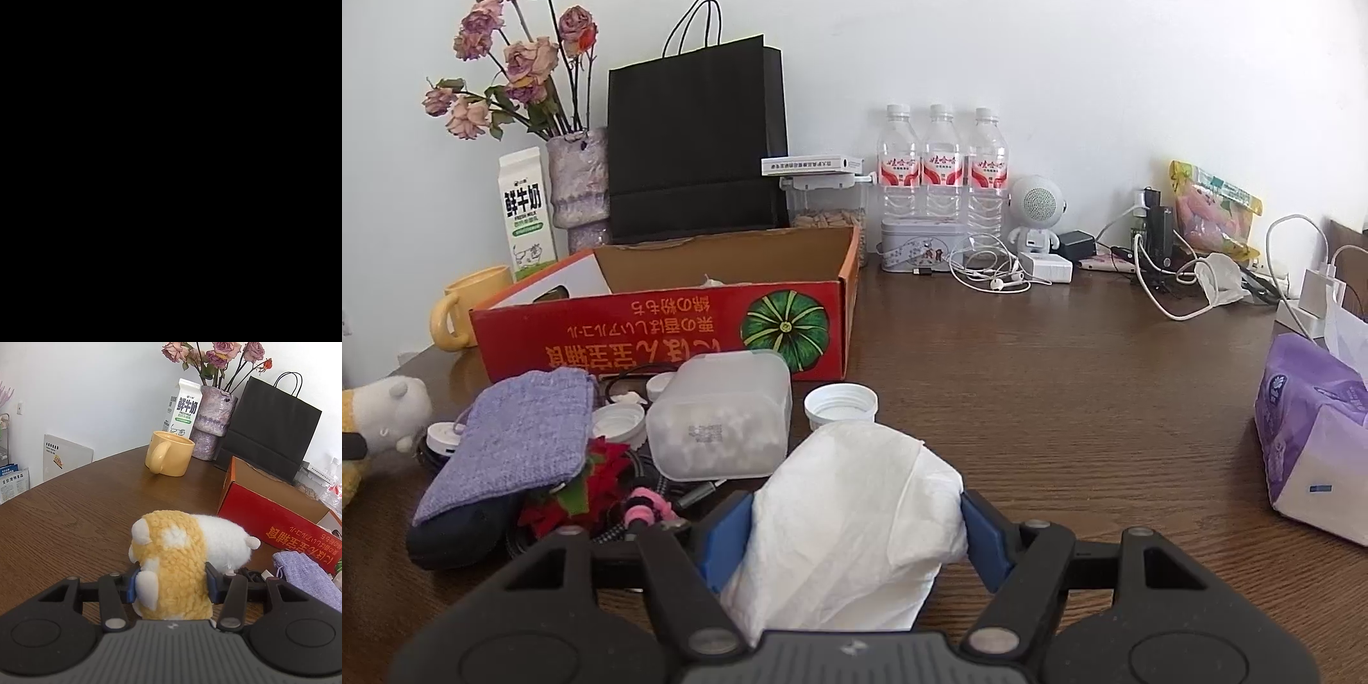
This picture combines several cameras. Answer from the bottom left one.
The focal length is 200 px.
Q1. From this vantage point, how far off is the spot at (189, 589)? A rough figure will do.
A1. around 12cm

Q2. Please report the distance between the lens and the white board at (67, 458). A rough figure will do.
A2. around 93cm

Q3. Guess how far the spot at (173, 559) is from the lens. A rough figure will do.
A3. around 13cm

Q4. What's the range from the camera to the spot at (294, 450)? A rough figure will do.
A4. around 49cm

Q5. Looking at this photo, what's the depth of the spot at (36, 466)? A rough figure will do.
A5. around 107cm

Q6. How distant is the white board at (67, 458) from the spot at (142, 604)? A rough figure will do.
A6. around 105cm

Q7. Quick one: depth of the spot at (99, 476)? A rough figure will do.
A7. around 32cm

